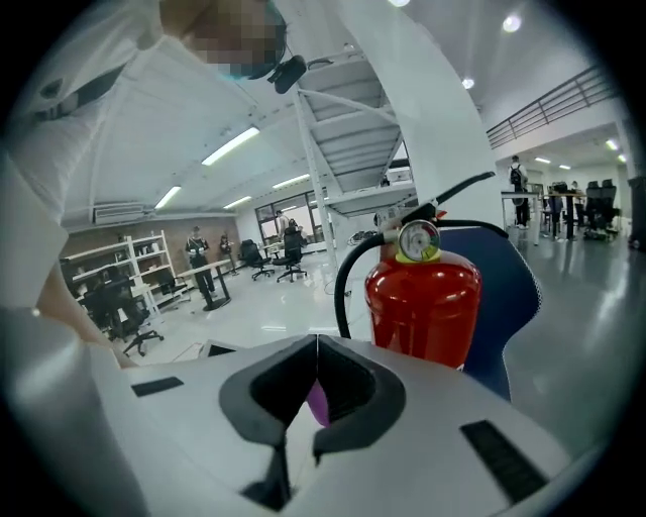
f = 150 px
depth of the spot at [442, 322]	0.10 m
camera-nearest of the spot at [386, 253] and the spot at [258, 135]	the spot at [386, 253]
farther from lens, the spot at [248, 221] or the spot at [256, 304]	the spot at [248, 221]
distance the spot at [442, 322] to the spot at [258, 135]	3.41 m
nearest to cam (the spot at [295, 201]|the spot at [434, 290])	the spot at [434, 290]
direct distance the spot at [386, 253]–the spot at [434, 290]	0.08 m
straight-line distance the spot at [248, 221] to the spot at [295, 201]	1.62 m
